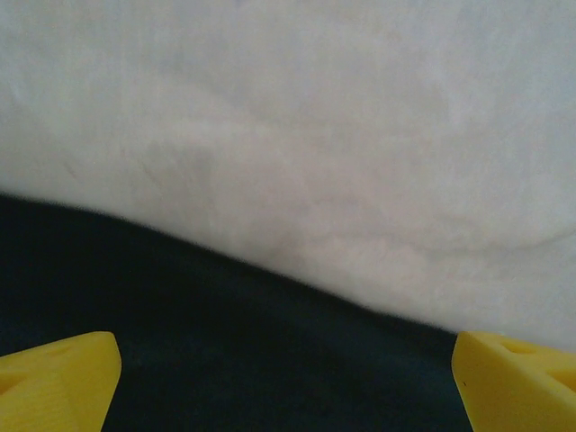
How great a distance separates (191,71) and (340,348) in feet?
0.41

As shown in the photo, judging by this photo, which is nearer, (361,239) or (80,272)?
(80,272)

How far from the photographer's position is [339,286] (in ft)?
0.50

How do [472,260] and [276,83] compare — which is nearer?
[276,83]

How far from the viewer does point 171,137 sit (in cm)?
12.6

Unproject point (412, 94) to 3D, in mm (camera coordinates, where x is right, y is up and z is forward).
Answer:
(57, 54, 153)

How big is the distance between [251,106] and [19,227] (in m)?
0.09

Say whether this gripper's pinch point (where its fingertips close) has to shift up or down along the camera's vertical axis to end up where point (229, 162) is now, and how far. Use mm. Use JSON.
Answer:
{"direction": "up", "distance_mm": 56}

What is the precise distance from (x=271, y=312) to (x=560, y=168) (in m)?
0.17

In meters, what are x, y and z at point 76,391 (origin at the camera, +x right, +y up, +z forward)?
(-0.045, -0.038, 0.076)

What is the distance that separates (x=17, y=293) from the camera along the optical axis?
11.5 cm

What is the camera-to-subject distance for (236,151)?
5.26 inches

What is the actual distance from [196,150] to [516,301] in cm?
18.0

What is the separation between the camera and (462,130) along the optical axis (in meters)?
0.16

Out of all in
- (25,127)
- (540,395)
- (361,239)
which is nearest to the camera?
(540,395)

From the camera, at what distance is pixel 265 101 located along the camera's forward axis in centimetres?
13.5

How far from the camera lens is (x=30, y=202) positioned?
0.12 meters

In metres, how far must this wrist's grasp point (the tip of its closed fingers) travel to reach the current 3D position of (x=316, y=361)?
0.06

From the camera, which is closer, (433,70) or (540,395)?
(540,395)

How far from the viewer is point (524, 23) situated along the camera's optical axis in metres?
0.17

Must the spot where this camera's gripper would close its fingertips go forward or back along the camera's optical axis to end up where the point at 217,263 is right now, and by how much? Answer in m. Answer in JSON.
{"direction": "forward", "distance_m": 0.042}

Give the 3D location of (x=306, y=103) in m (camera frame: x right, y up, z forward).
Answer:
(0.009, 0.045, 0.139)

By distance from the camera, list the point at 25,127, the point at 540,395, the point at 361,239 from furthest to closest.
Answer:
the point at 361,239 → the point at 25,127 → the point at 540,395

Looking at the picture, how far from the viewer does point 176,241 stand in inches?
5.12

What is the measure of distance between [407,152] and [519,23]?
0.09 m

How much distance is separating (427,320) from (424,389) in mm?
31

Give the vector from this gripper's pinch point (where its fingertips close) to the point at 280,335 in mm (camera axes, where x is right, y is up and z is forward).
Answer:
(-2, -13, 50)
